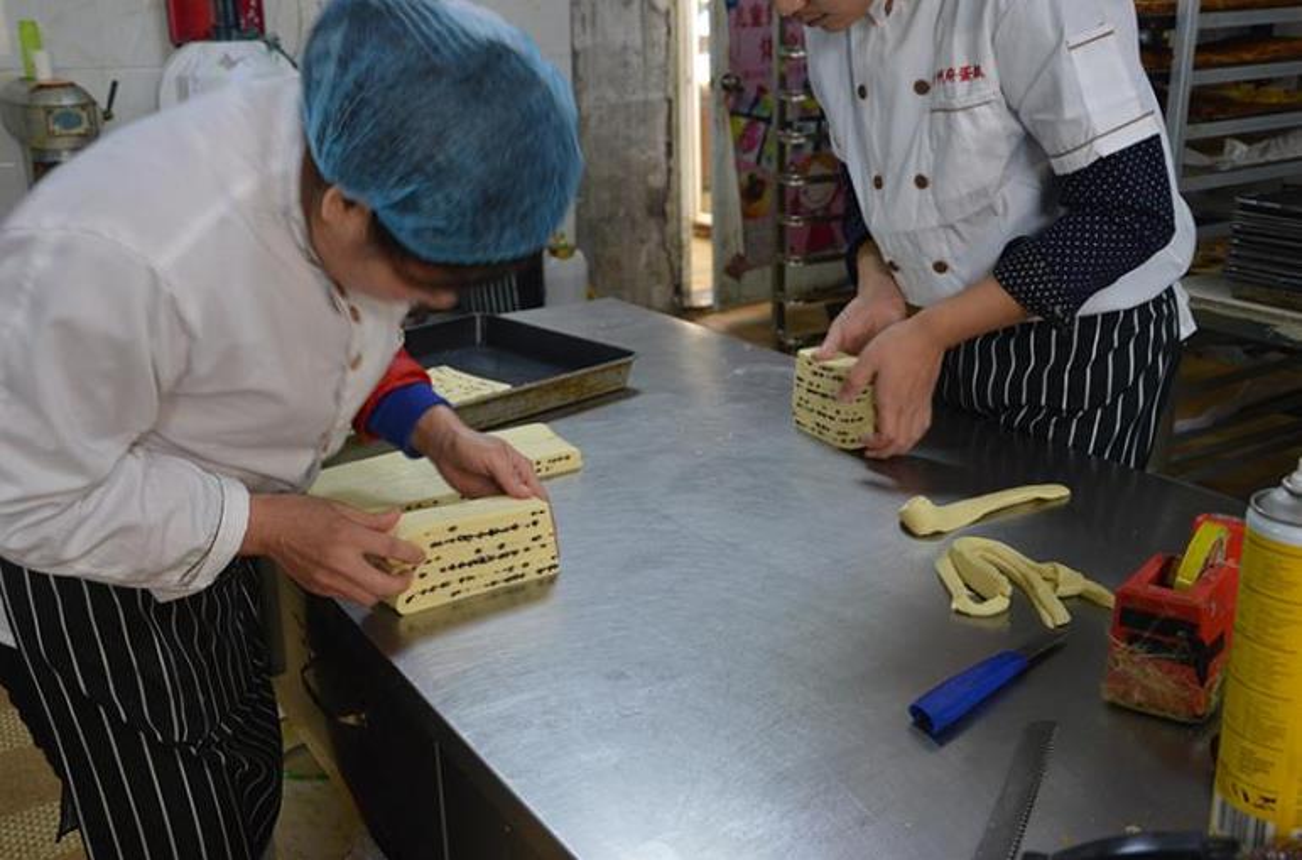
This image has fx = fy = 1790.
How wide is the red tape dispenser from the gripper's point of view? Tell me briefly.
Around 0.09 m across.

Find the distance between the curled dough scrap at (971, 507) and the red tape dispenser at (1177, 625). Tell me briefly.
I get 0.36 m.

Report the longest visible dimension of the curled dough scrap at (971, 507). Tell me briefly.
I'd guess 0.16 m.

